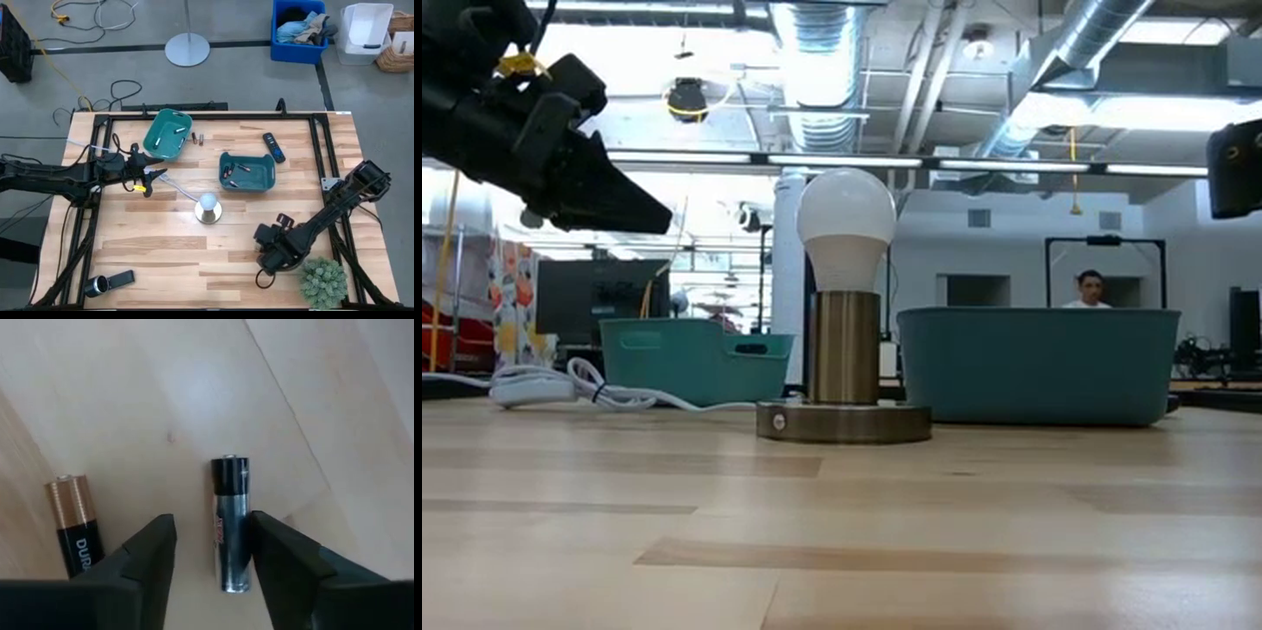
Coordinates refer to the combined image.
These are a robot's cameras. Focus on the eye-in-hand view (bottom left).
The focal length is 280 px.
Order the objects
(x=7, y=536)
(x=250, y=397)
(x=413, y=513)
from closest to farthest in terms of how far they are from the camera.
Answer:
(x=7, y=536), (x=250, y=397), (x=413, y=513)

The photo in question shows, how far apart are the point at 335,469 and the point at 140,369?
8.6 cm

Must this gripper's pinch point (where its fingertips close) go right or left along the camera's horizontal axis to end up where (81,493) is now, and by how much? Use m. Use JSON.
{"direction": "left", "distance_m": 0.042}

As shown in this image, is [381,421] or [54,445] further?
[381,421]

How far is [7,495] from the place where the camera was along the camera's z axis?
0.087 metres

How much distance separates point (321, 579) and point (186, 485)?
5.5 centimetres

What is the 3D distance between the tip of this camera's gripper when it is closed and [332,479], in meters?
0.053

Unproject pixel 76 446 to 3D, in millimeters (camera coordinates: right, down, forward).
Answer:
(-44, -10, 92)

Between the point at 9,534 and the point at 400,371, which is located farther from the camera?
the point at 400,371

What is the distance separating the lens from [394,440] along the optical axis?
4.91 inches

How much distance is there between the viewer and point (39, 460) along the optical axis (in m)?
0.089

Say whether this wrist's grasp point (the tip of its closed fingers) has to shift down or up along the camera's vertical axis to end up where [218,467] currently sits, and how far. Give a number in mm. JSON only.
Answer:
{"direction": "up", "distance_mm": 21}

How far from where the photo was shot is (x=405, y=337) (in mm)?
125

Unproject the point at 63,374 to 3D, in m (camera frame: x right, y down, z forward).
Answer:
(-0.049, -0.034, 0.090)

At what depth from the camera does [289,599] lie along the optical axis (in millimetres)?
73

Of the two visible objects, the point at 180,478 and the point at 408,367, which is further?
the point at 408,367

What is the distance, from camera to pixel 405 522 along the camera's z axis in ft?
0.418

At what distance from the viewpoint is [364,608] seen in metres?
0.048

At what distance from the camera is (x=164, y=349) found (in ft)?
0.325

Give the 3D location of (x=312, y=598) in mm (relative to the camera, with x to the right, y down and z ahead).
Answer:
(23, 27, 63)

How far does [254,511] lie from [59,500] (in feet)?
0.220

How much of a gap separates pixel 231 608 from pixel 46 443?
90 mm

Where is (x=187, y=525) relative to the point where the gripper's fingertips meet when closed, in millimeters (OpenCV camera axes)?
(-9, 0, -7)

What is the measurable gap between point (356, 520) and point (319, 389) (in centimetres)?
5.6

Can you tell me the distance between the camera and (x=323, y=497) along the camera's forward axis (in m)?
0.117

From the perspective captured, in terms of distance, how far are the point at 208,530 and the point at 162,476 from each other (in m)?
0.026

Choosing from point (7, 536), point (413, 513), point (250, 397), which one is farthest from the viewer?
point (413, 513)
